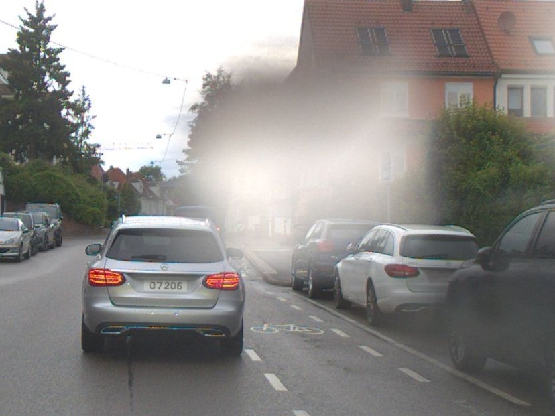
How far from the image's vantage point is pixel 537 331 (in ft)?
31.2

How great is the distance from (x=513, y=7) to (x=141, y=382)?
55117 mm

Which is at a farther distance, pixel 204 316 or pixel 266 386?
pixel 204 316

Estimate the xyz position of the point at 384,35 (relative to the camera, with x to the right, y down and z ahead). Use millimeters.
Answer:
(5668, -8805, 58597)

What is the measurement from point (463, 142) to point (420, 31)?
114ft

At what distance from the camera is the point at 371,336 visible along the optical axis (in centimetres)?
1455

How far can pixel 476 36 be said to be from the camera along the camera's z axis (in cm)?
5914

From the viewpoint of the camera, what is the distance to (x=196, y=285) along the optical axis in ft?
35.2

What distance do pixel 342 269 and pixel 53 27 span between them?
193 feet

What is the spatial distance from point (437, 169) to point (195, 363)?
16005 mm

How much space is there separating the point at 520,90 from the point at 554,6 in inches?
279

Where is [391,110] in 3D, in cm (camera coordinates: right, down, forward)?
(576, -475, 5602)

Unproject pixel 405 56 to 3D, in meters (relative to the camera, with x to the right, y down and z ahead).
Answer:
(6.62, -7.55, 57.38)

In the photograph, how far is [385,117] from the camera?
5592 cm

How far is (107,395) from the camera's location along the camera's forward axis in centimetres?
886

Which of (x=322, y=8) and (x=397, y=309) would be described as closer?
(x=397, y=309)

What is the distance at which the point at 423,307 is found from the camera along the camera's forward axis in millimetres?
15167

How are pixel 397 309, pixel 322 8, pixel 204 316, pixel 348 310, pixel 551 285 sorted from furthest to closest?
pixel 322 8, pixel 348 310, pixel 397 309, pixel 204 316, pixel 551 285

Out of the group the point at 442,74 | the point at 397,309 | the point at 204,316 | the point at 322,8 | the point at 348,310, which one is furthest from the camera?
the point at 322,8

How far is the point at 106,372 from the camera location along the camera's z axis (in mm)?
10336

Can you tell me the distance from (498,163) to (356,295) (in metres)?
5.93

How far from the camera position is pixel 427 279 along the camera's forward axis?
15.3 m

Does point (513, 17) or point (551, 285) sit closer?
point (551, 285)
